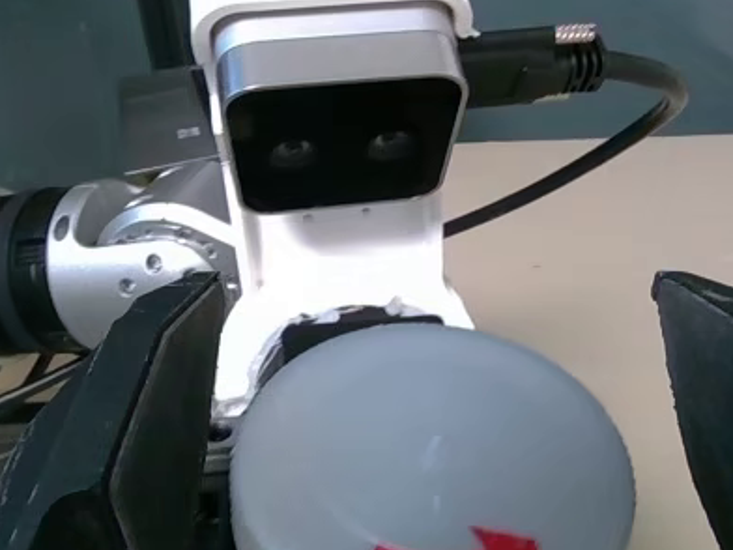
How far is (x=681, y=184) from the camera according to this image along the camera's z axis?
2.084 ft

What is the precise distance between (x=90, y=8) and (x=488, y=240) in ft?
2.195

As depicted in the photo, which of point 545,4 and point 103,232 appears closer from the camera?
point 103,232

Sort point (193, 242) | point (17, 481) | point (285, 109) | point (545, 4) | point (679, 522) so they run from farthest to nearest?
point (545, 4)
point (679, 522)
point (193, 242)
point (285, 109)
point (17, 481)

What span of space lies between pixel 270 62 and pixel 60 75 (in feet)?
3.167

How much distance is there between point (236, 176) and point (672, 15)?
0.946 meters

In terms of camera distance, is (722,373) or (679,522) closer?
(722,373)

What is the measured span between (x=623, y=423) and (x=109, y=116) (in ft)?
2.817

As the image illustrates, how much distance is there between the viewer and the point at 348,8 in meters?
0.156

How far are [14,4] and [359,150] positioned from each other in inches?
37.98

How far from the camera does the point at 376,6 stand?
0.516 feet

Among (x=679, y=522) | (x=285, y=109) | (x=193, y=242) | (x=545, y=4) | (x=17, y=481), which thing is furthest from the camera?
(x=545, y=4)

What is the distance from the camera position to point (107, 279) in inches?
8.73

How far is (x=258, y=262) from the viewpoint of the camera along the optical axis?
0.617 ft

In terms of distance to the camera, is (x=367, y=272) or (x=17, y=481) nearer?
(x=17, y=481)

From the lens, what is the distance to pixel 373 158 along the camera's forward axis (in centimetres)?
16.6

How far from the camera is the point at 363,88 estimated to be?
0.490 ft

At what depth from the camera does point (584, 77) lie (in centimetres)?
18.9

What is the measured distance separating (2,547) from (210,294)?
51 millimetres

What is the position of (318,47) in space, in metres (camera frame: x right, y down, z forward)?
(-0.010, -0.047, 0.151)

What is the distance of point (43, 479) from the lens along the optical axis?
77 mm

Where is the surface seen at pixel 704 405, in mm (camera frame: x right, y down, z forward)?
(49, 19, 105)

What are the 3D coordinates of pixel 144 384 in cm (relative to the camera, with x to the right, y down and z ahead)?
(-2.7, 1.3, 9.1)
